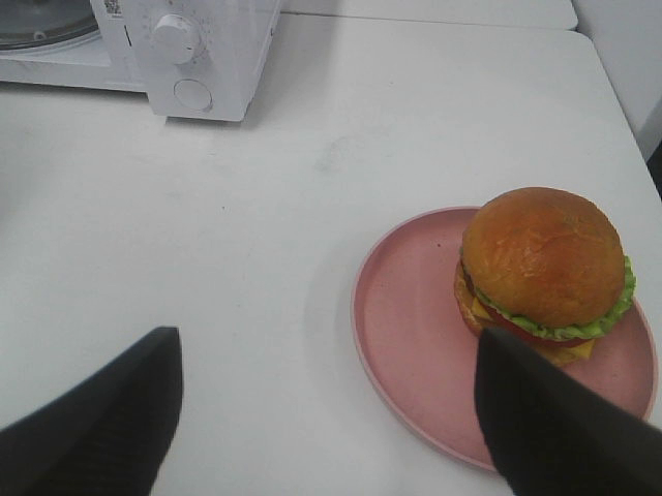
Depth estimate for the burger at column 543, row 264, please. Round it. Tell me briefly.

The burger at column 543, row 264 appears at a camera distance of 31 cm.

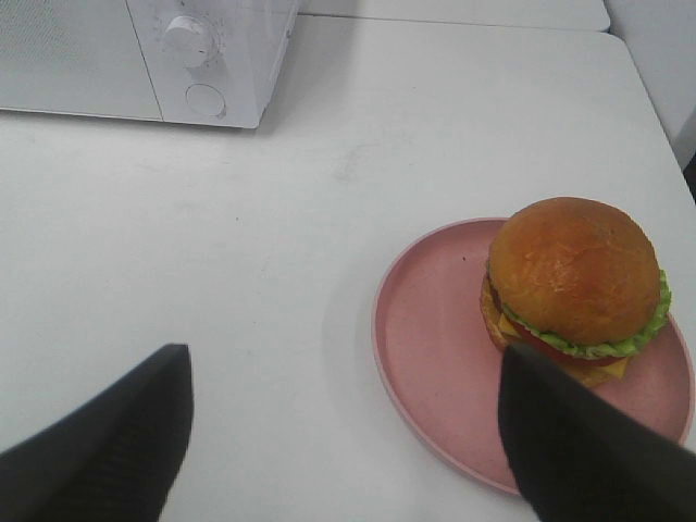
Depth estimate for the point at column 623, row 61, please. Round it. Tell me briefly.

The point at column 623, row 61 appears at a camera distance of 63 cm.

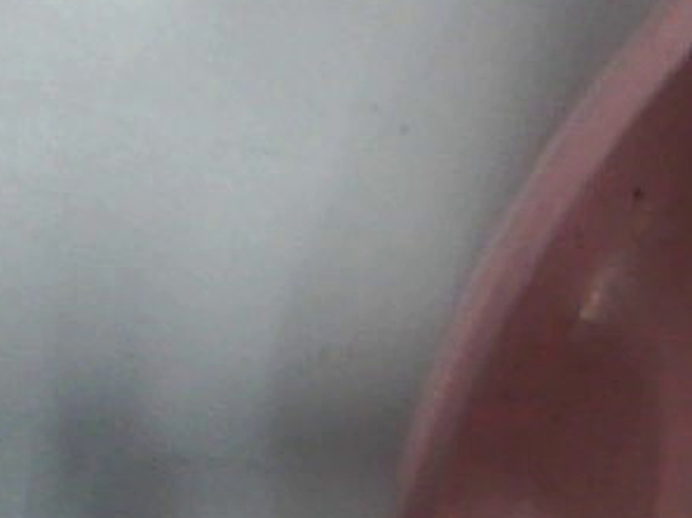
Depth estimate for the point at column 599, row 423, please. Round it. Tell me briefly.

The point at column 599, row 423 appears at a camera distance of 13 cm.

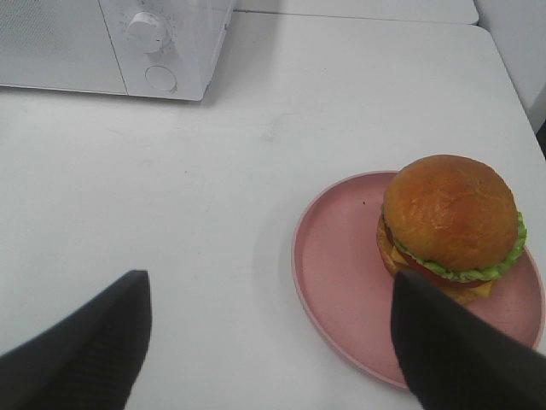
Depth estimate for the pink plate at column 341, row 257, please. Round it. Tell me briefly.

The pink plate at column 341, row 257 appears at a camera distance of 39 cm.

